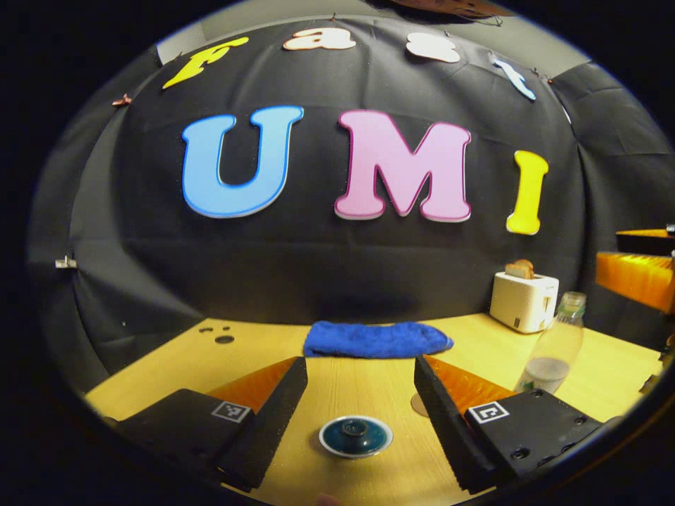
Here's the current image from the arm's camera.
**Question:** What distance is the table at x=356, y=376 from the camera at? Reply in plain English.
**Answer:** From the lens, the table at x=356, y=376 is about 365 mm away.

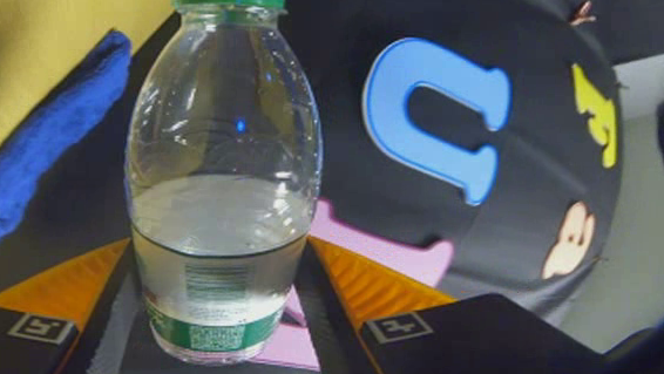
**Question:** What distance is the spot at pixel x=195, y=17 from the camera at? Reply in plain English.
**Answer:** From the lens, the spot at pixel x=195, y=17 is about 88 mm away.

